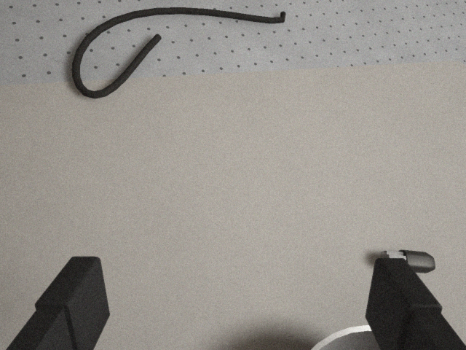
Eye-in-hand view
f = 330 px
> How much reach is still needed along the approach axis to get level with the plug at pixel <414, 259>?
13 centimetres
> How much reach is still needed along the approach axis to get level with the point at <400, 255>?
13 centimetres
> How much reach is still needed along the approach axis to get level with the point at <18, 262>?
8 centimetres
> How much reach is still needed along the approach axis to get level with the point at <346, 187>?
17 centimetres
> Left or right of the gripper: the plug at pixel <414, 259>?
right
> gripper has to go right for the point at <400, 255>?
yes
